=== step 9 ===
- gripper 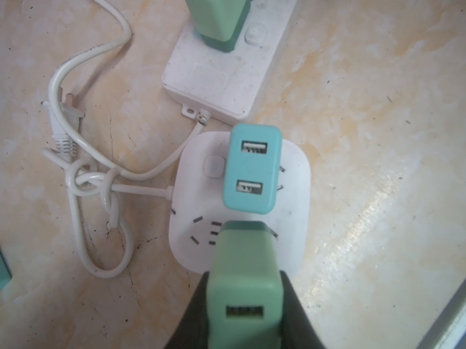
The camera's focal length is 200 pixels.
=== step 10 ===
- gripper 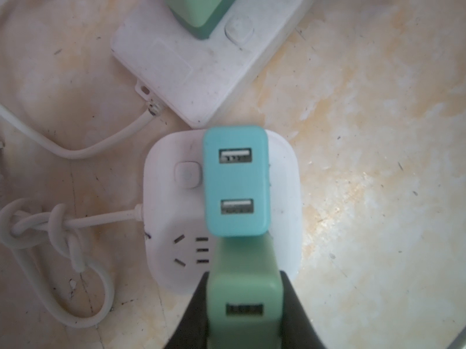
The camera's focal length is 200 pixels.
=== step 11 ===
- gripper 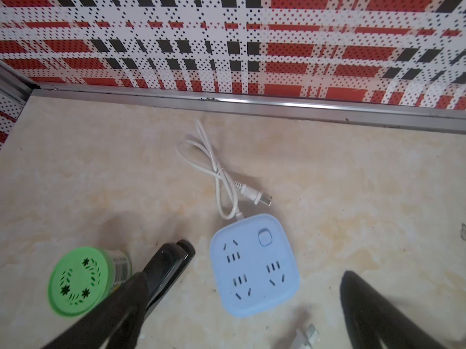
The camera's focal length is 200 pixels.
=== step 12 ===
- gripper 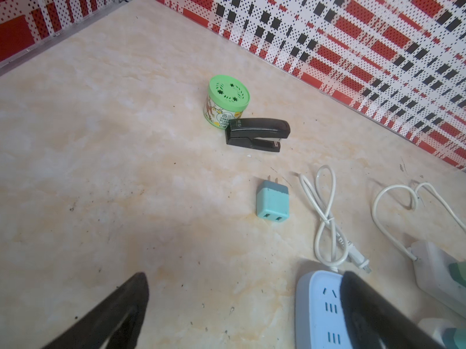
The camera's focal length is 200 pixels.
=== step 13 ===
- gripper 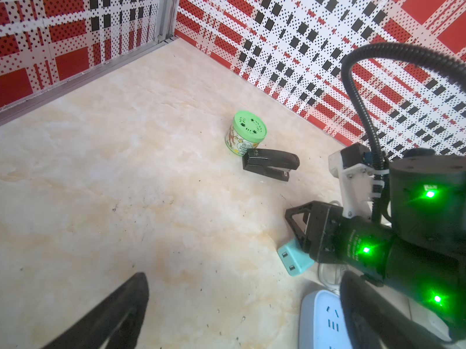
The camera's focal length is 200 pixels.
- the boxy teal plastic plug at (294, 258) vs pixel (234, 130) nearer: the boxy teal plastic plug at (294, 258)
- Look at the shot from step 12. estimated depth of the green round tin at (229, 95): 0.306 m
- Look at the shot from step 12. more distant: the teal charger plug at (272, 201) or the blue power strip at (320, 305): the teal charger plug
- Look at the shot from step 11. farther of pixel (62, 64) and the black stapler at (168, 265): pixel (62, 64)
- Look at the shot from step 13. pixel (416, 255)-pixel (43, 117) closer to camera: pixel (416, 255)
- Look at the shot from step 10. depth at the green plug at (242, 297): 0.062 m
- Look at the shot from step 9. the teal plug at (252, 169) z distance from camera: 0.092 m
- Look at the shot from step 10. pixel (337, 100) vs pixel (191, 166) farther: pixel (337, 100)
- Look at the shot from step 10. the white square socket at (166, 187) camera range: 0.126 m
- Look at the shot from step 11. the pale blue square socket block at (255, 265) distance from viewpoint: 0.236 m
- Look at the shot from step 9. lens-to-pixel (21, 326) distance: 0.199 m
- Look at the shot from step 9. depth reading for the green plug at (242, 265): 0.071 m
